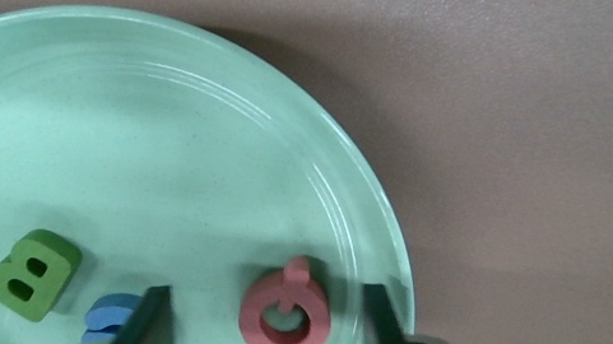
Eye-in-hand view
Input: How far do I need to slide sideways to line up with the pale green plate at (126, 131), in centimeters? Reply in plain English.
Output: Centering the tool tip on the pale green plate calls for a sideways translation of 4.8 cm left.
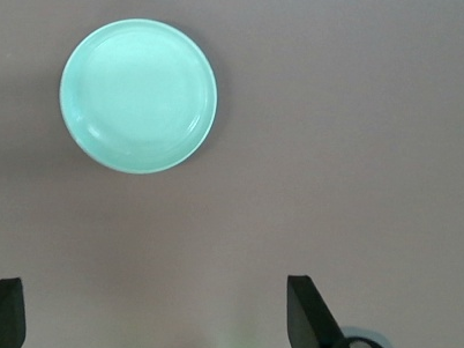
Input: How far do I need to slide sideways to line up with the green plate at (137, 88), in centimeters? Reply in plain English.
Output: Centering the tool tip on the green plate calls for a sideways translation of 4.7 cm left.
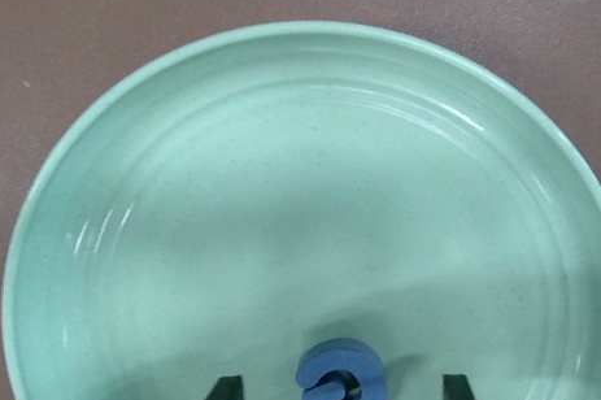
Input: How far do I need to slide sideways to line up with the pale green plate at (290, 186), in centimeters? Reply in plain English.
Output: Centering the tool tip on the pale green plate calls for a sideways translation of 1.8 cm left.
